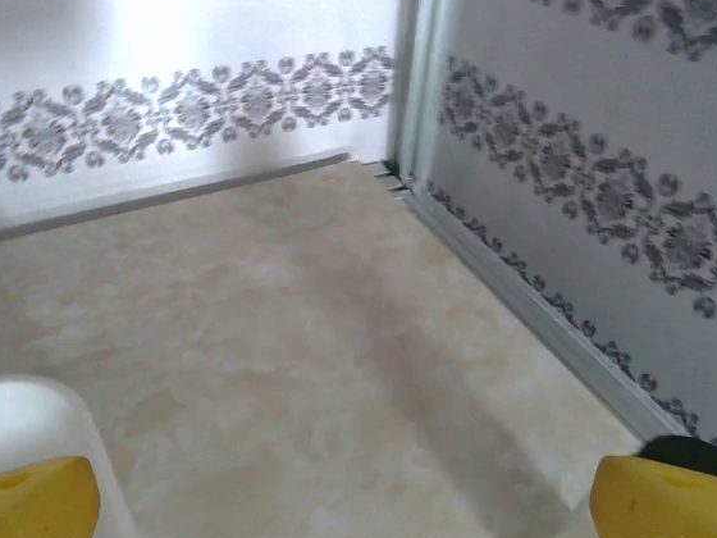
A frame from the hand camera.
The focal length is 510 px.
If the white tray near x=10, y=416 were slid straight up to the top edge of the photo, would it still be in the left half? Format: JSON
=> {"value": "yes"}
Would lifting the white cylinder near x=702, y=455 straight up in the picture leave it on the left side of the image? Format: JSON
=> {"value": "no"}
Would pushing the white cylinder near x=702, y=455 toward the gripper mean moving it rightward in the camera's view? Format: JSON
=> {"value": "no"}
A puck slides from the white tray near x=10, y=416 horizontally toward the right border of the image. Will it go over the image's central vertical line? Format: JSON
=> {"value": "yes"}
